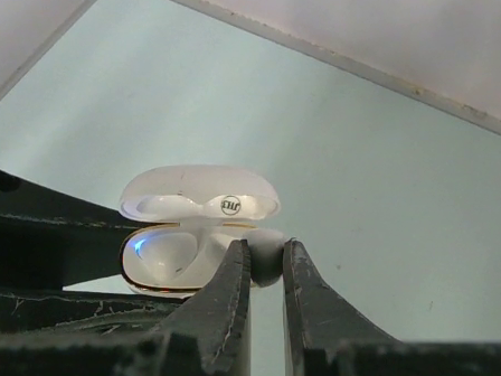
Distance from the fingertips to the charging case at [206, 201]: 2.7 centimeters.
